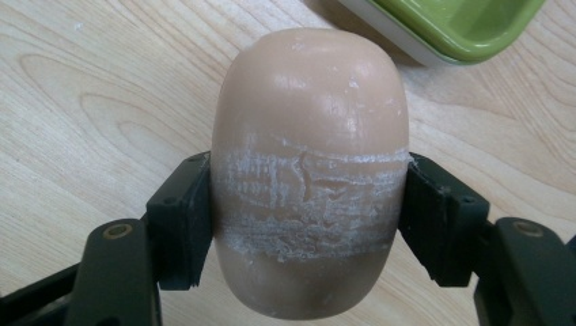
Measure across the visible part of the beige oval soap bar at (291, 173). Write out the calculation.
Physical size ≈ 5.3 cm
Opposite edges: (211, 173), (405, 173)
Size in the image = 405 − 211 = 194 px
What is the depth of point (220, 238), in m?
0.084
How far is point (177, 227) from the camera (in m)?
0.067
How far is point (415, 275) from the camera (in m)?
0.182
